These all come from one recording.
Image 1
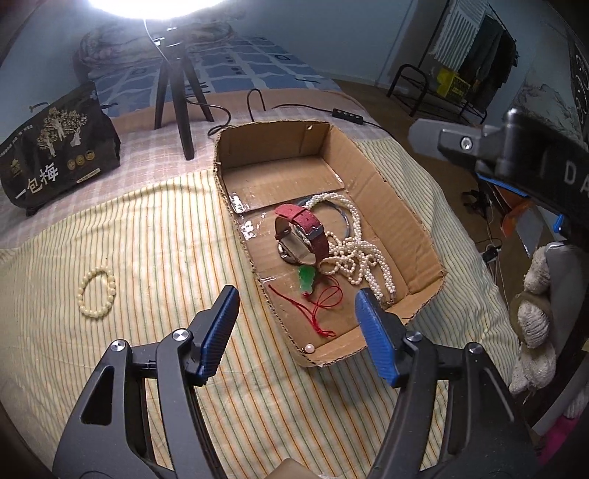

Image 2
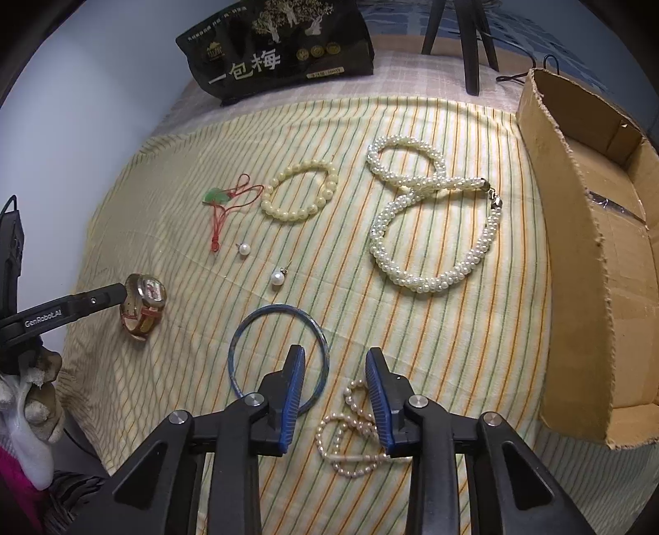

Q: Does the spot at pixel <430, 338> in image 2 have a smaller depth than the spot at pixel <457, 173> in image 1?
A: yes
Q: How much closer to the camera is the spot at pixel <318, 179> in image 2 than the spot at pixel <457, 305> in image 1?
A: 0.060 meters
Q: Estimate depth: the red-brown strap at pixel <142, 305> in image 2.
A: 0.167 meters
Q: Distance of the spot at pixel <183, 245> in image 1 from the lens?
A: 0.221 meters
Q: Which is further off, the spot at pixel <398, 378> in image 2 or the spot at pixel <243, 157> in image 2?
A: the spot at pixel <243, 157> in image 2
